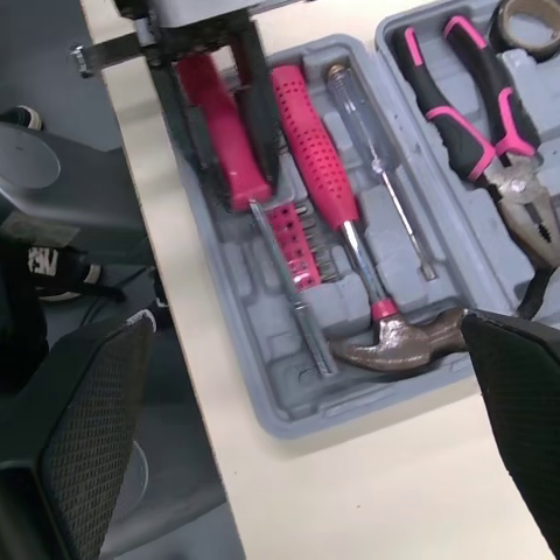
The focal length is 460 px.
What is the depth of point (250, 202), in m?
0.214
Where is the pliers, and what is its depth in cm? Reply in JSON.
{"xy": [499, 163], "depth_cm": 23.2}
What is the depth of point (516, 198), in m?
0.227
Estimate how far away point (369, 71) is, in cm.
25.0
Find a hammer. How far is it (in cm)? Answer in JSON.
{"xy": [406, 347], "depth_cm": 20.9}
